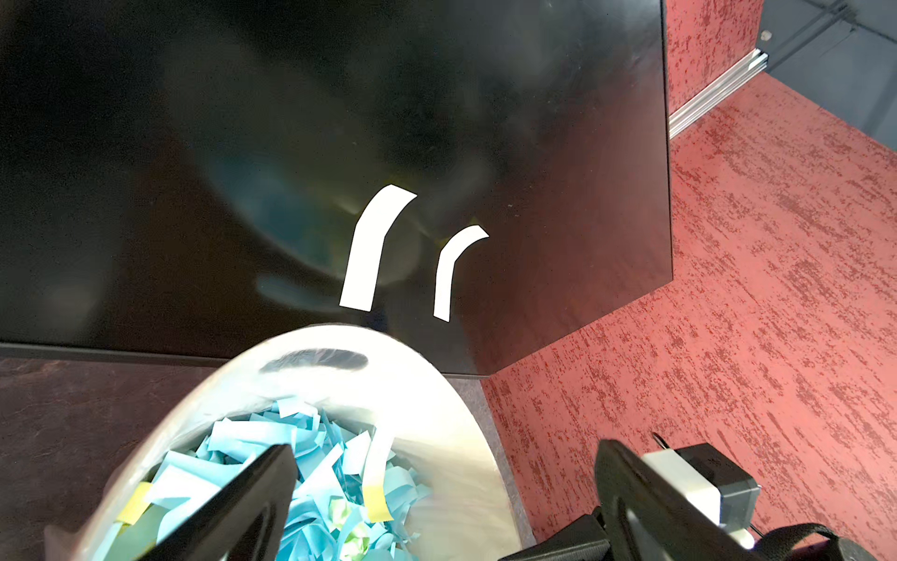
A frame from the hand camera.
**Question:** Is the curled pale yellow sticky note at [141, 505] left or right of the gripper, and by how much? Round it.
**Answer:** 18 centimetres left.

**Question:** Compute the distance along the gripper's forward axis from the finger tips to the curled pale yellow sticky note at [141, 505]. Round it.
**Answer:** 5 centimetres.

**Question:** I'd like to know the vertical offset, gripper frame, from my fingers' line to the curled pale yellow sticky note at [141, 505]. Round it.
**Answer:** 11 centimetres down.

